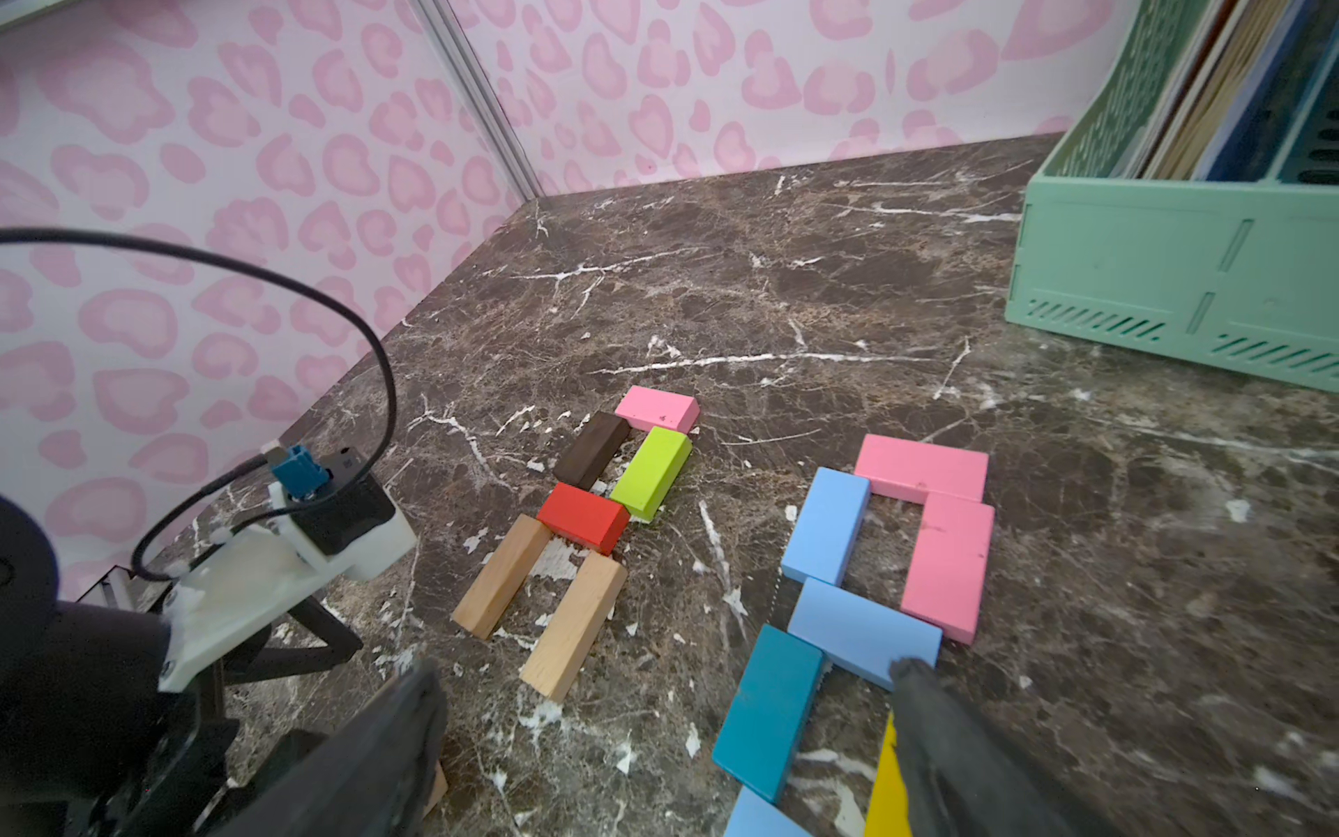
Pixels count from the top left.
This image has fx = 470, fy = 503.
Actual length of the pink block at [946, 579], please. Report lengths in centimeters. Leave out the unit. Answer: 6.0
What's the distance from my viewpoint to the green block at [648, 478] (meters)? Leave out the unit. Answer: 0.315
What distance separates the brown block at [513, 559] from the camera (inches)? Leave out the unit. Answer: 12.3
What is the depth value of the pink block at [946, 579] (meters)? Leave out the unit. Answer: 0.214
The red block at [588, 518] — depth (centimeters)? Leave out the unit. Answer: 31.1
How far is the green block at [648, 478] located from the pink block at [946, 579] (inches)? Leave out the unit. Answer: 6.9
